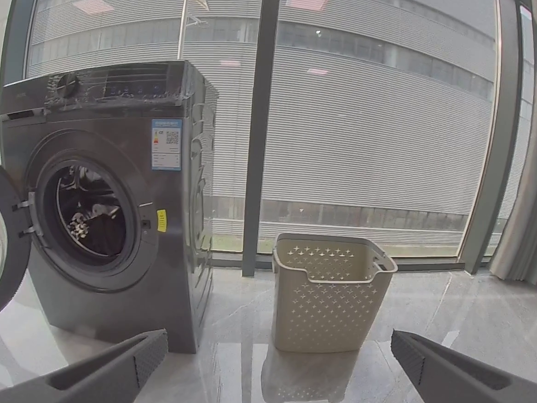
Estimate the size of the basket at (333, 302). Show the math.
Actual span ≈ 41.6 cm
Edges: (333, 352), (335, 235)
Span in pixels = √((335 − 333)² + (352 − 235)²) = 117 px
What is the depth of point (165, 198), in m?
0.51
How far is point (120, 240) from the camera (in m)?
0.67
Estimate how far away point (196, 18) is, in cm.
89.5
